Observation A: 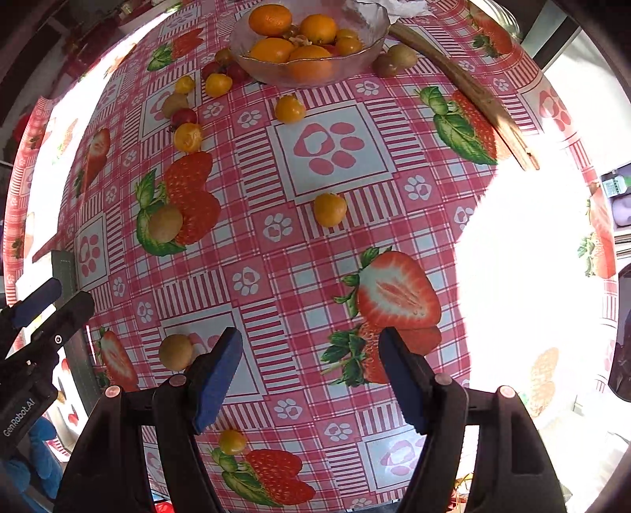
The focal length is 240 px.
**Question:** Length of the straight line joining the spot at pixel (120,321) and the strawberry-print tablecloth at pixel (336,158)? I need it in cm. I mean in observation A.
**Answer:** 22.4 centimeters

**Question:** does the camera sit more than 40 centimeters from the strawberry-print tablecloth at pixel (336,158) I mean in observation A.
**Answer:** no

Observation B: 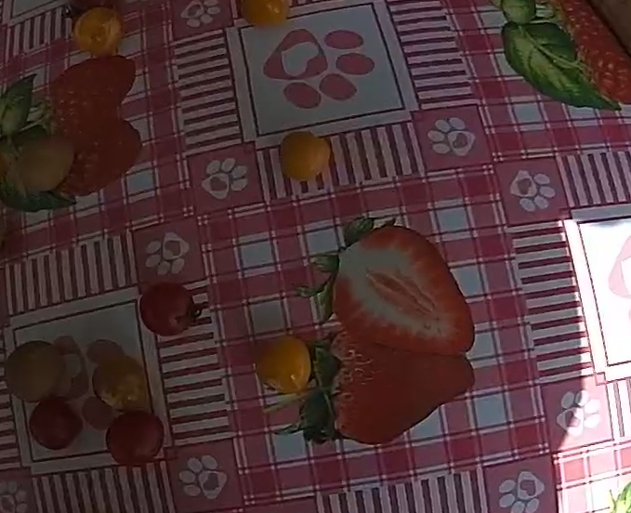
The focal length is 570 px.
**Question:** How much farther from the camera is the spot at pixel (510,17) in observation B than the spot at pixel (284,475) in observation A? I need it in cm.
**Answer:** 10.1 centimeters

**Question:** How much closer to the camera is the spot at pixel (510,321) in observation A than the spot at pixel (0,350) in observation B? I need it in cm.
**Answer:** 10.0 centimeters

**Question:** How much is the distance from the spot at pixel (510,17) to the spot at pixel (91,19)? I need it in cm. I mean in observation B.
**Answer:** 19.6 centimeters

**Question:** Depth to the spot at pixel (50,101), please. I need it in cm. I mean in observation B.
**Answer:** 26.0 centimeters

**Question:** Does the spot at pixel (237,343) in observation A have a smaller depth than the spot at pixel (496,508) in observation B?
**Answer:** yes

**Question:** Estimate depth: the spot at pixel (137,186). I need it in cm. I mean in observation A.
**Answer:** 16.8 centimeters

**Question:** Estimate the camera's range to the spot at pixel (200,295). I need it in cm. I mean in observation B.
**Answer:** 23.0 centimeters

